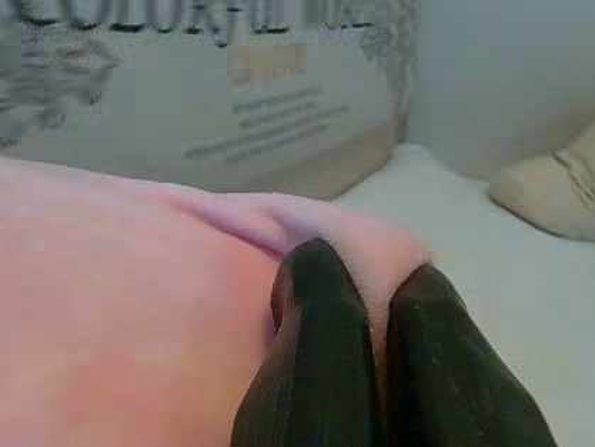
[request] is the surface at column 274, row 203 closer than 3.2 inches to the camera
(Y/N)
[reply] N
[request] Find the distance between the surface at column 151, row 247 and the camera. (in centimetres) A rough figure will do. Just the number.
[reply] 12
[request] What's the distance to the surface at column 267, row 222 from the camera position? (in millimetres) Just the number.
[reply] 118
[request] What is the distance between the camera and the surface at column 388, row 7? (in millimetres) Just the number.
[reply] 1055
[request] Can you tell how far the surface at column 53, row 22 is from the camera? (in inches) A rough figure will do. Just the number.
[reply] 18
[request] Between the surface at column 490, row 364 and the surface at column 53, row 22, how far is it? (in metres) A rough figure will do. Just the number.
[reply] 0.46
